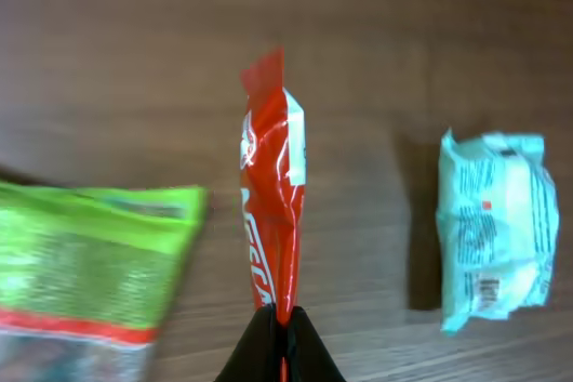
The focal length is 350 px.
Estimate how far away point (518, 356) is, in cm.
25.9
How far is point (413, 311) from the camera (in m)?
0.238
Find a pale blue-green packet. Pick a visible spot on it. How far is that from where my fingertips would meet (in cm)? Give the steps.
Where the fingertips would meet: pixel (280, 322), depth ≈ 9.5 cm
Pale blue-green packet: pixel (496, 214), depth ≈ 22.0 cm
Forward = object depth - fingertip depth = 22.0 - 9.5 = 12.5 cm
Right of the fingertips ≈ 13.7 cm
Down from the fingertips ≈ -2.1 cm
Straight-line distance = √(forward² + right² + down²) = √(12.5² + 13.7² + (-2.1)²) = 18.7 cm
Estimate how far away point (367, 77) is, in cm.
23.3
